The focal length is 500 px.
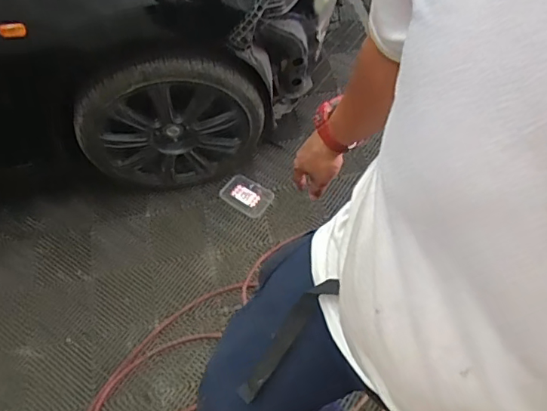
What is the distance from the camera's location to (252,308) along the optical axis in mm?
766

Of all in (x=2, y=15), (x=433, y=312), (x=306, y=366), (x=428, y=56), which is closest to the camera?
(x=428, y=56)

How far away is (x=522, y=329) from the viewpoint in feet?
0.967

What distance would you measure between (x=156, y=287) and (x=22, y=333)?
1.427 ft

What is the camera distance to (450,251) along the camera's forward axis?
0.319 m

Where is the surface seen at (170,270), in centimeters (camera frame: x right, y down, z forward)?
(-34.0, 21.6, 164.3)

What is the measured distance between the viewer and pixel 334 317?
2.075ft

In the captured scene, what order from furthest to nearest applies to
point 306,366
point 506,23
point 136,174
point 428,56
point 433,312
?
1. point 136,174
2. point 306,366
3. point 433,312
4. point 428,56
5. point 506,23

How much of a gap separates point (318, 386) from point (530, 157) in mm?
567

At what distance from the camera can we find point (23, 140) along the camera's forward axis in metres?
1.542

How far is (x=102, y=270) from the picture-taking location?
1.628 m

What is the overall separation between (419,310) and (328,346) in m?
0.316

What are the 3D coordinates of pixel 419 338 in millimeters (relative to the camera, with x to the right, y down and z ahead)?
(112, 103, 397)

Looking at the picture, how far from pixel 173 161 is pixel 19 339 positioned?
2.427ft

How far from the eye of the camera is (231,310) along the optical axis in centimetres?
157.1

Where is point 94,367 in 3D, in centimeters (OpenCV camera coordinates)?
(-53.5, 48.3, 147.9)

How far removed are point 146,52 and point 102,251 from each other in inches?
27.43

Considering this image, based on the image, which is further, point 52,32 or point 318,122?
point 52,32

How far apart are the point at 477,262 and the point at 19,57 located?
1.324 metres

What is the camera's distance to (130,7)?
1.197 m

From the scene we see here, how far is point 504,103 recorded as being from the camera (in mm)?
248

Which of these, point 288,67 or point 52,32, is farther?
point 288,67

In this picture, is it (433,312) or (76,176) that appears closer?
(433,312)
